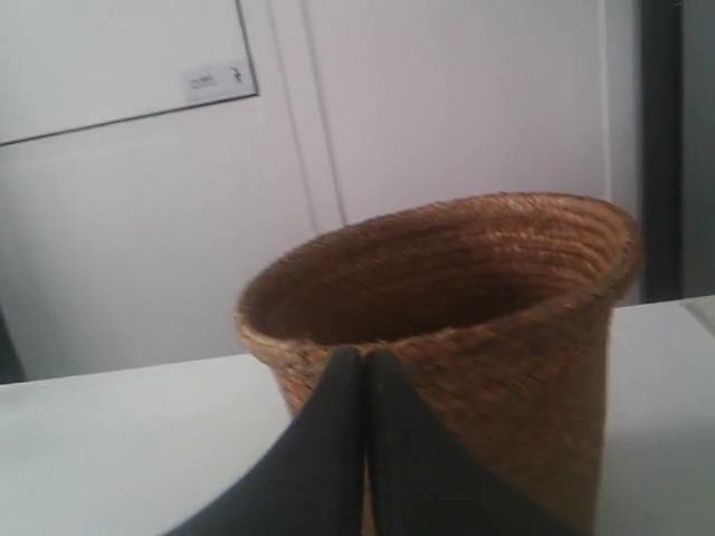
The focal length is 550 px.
Which is further off, pixel column 422, row 188 or pixel column 546, row 433? Answer in JSON. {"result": "pixel column 422, row 188"}
Pixel column 677, row 481 to pixel column 43, row 475, how far? Measure in centimeters. Answer in JSON. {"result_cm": 64.9}
Report the depth value at pixel column 502, row 22. Measure in centimeters. Answer in JSON. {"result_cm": 104.9}
Next, the distance between pixel column 502, row 22 and pixel column 546, row 433. Measure in centimeters. Answer in JSON. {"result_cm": 94.8}
Looking at this photo, what's the depth of pixel column 444, row 262? Measure in centimeters. Answer in JSON. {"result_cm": 48.7}
please estimate depth for pixel column 677, row 481
Measure in centimeters. Answer in JSON. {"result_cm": 46.0}
Based on this photo, what's the distance between pixel column 422, row 188 and pixel column 98, row 452? Measure in centimeters. Answer in JSON. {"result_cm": 76.6}
